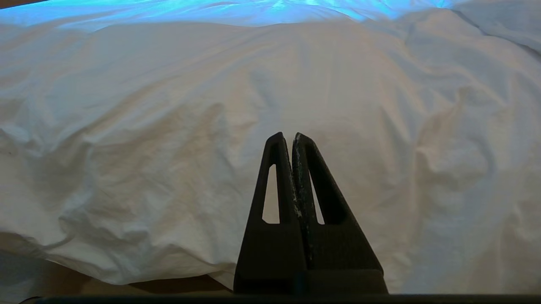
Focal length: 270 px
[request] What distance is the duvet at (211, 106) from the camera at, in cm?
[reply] ~36.2 centimeters.
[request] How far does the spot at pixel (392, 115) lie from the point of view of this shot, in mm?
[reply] ~331 millimeters.
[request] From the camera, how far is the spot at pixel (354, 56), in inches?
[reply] ~15.8 inches.
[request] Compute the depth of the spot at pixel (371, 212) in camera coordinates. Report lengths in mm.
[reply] ~338 millimeters.
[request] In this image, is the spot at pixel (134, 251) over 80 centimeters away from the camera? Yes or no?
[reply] No.
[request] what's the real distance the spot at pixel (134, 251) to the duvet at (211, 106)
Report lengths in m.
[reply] ~0.238 meters.
